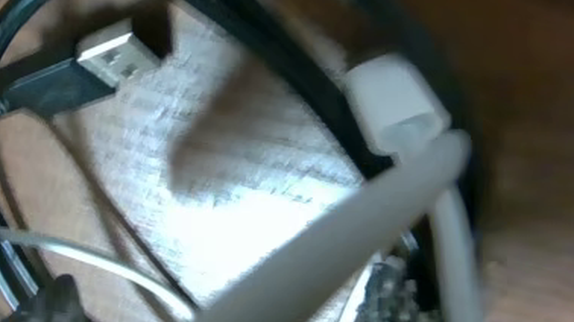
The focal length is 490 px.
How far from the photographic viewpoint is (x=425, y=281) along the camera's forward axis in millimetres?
96

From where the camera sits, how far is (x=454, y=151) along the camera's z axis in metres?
0.087

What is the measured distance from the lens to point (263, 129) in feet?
0.329

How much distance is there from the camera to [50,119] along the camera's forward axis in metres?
0.110

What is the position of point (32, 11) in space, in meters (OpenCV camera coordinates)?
(-0.051, -0.030, 0.091)

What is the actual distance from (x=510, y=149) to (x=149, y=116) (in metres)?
0.070

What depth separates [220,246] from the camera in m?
0.116

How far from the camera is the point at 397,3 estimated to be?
0.083 meters

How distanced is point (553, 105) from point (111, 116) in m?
0.085

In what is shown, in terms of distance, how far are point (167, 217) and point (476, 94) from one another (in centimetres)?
7.0

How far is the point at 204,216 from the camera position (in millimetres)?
113

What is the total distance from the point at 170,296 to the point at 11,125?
0.059 meters

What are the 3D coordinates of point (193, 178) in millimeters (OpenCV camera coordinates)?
(-21, 4, 109)

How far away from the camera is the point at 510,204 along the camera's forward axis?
98 millimetres

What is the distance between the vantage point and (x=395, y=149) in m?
0.084

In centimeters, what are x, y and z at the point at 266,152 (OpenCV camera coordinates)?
(-0.5, -0.2, 10.3)

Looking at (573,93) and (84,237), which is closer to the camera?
(573,93)

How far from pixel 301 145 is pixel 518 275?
4.9cm

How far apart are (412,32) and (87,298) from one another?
112 millimetres

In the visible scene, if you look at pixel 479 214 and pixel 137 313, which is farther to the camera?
pixel 137 313

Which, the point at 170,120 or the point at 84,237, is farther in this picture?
the point at 84,237
